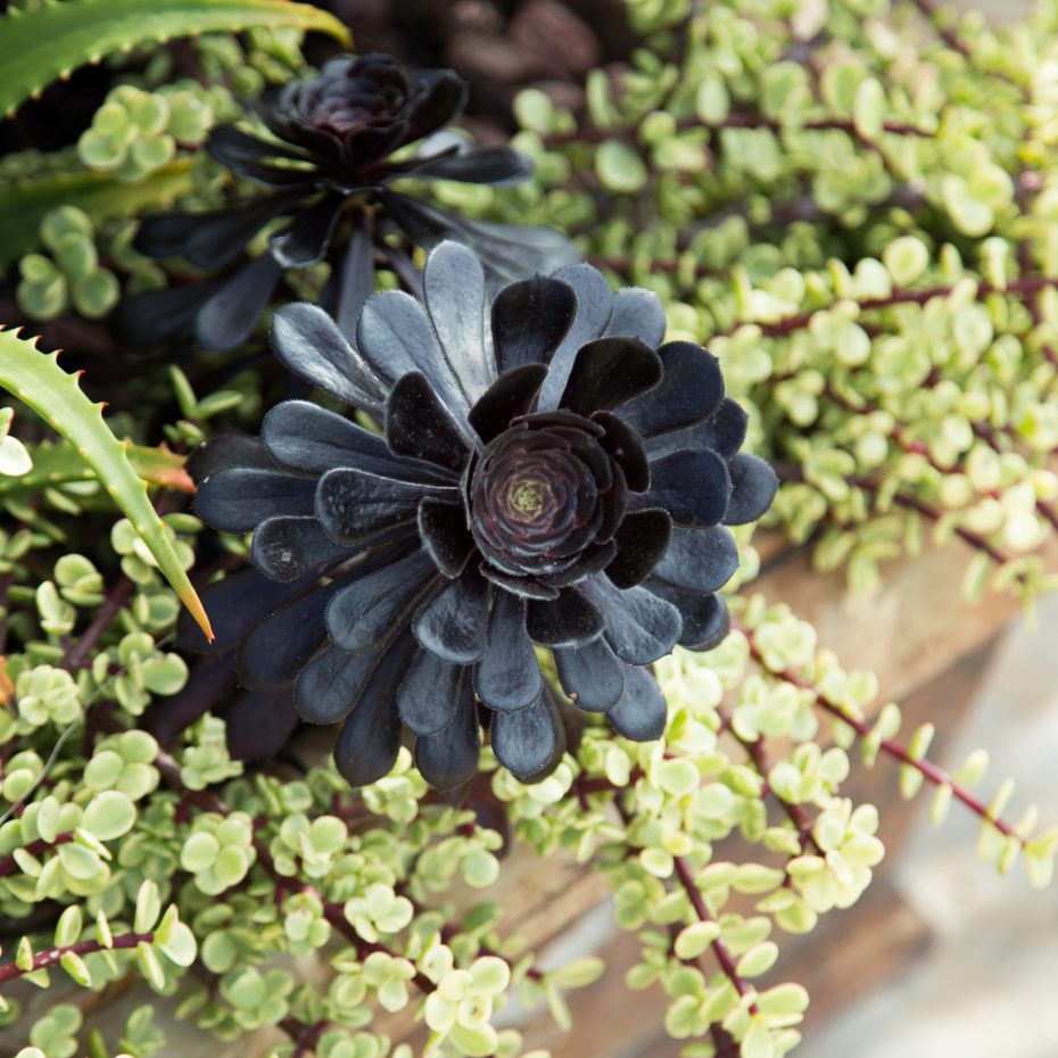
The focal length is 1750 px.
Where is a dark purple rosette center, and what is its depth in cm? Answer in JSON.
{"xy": [543, 497], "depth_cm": 48.5}
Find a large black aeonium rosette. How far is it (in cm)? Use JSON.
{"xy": [487, 515], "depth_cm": 47.6}
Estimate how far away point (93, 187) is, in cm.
64.7
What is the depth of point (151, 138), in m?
0.616
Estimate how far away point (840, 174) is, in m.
0.710
